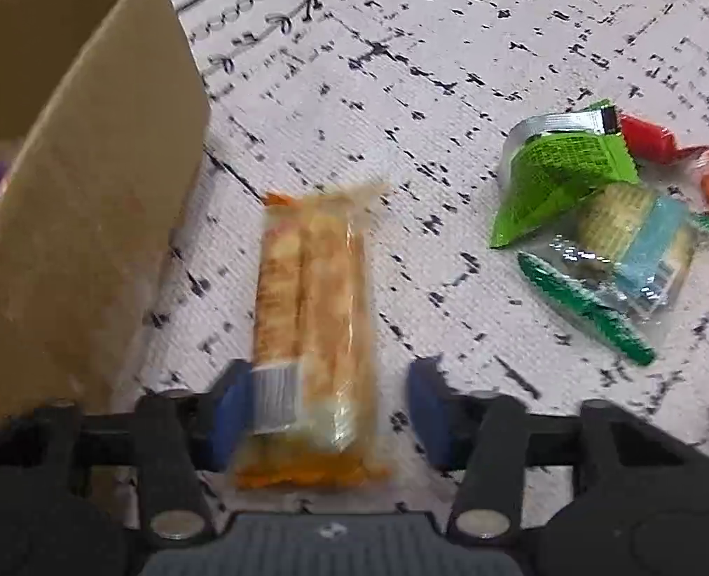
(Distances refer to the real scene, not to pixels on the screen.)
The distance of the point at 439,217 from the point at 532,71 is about 0.10 metres.
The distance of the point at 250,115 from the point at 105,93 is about 0.11 metres.
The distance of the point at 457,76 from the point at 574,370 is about 0.14 metres.
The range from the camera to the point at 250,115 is 0.22 metres.
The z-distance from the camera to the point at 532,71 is 0.23 metres.
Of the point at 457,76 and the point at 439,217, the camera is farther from the point at 457,76.
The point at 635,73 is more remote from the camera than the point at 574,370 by 0.06 metres.
